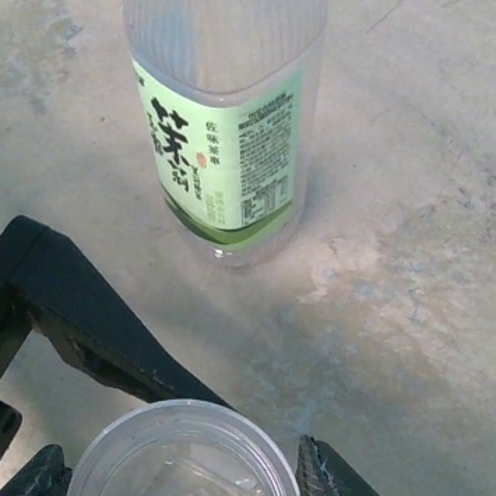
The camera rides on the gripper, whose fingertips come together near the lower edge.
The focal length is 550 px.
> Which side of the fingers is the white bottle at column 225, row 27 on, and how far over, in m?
right 0.011 meters
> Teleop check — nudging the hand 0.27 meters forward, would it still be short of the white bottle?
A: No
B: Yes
A
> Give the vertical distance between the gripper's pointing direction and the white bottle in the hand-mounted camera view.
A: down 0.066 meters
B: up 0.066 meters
B
